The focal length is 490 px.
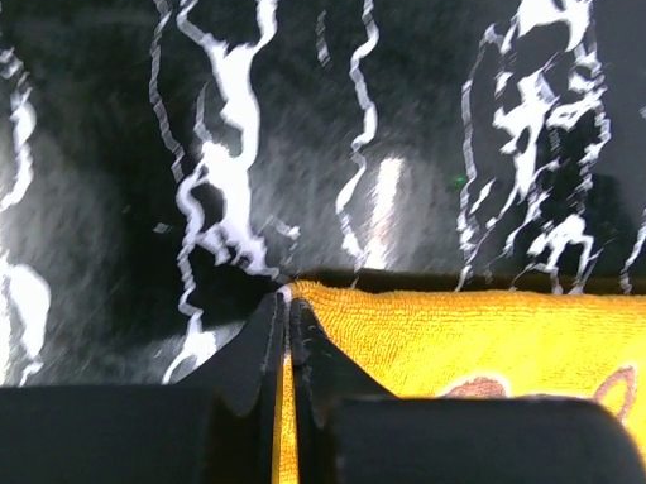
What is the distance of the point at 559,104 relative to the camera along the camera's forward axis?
0.169m

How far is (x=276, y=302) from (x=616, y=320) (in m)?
0.148

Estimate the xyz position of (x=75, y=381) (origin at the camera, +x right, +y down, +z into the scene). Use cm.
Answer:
(-7.1, 4.0, 13.6)

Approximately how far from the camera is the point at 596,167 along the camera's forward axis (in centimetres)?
18.5

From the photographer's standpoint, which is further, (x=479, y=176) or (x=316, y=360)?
(x=479, y=176)

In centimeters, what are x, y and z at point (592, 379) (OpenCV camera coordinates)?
(11.3, 5.8, 21.2)

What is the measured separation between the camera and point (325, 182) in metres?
0.146

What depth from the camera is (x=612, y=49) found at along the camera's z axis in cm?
17.0

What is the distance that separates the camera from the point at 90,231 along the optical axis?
12.4cm

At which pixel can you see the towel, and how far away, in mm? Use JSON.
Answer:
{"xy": [496, 345], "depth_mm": 183}

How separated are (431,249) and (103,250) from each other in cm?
10.3

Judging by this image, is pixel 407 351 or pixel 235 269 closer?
pixel 235 269

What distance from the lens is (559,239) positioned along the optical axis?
0.623 ft

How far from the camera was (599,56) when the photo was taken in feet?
0.555

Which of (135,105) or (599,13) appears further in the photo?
(599,13)

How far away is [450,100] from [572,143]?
5.5 centimetres

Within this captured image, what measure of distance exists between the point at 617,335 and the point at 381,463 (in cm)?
21.4

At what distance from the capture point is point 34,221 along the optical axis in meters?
0.119
